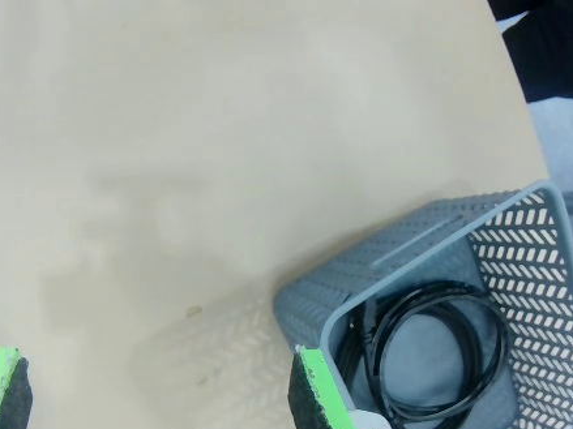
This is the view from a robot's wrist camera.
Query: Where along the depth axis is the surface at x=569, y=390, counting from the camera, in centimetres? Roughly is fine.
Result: 39
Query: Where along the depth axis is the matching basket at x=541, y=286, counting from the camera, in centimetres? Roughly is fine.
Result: 38
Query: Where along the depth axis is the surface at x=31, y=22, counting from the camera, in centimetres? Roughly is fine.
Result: 31
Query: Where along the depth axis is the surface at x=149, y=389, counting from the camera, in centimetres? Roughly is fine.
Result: 34
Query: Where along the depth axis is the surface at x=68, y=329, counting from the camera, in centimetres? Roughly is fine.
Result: 32
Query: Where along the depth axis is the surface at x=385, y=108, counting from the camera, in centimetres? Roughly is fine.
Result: 40
